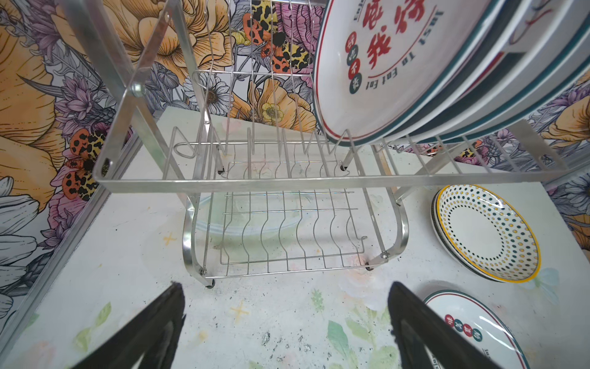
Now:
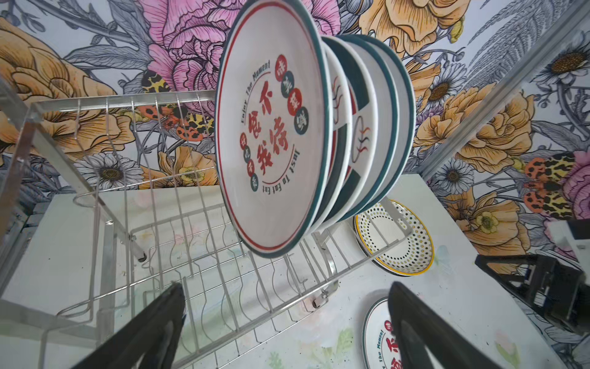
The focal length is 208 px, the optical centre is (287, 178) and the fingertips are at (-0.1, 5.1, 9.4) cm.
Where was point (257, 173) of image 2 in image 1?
[363, 71]
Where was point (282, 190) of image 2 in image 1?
[398, 73]
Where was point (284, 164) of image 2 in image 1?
[410, 40]
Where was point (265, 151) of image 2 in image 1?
[383, 38]
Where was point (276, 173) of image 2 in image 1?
[394, 57]
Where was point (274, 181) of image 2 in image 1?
[388, 69]
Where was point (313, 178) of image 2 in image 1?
[457, 39]
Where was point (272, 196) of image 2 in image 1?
[379, 89]
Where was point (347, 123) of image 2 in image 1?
out of view
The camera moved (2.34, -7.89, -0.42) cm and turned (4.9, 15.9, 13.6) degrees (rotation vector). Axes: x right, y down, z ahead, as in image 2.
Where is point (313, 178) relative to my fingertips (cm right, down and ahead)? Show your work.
Match in image 1: (457, 39)
Lens distortion: small
Corrected for the turn = (457, 39) rotated by (-4.9, -15.9, -13.6) degrees = (345, 57)
Disparity in y = 57 - 178 = -121 px
Pixels from centre = 57 - 178 = -121 px
Depth = (focal length * move down - pixels from centre * move ahead) / disparity = (208 * (-7.89) - (-121) * (-0.42)) / (-121) = (-1641.12 - 50.82) / (-121) = -1691.94 / (-121) = 14.0 cm
Right of the camera = (x - centre x) * depth / focal length = (313 - 287) * 14.0 / 208 = 1.8 cm
Down from the camera = (y - centre y) * depth / focal length = (178 - 178) * 14.0 / 208 = 0.0 cm
From the fingertips = (right, down, depth) - fingertips = (1.8, 0.0, 14.0) - (-0.1, 5.1, 9.4) = (1.9, -5.1, 4.6) cm
Between the fingers? no
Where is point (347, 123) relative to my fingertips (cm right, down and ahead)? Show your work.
Match in image 1: out of view, so can't triangulate
Depth: about 13.5 cm
Right of the camera: about 3.9 cm
Down from the camera: about -3.3 cm
From the fingertips = (right, down, depth) - fingertips = (3.9, -3.3, 13.5) - (-0.1, 5.1, 9.4) = (4.0, -8.4, 4.1) cm
Between the fingers? no
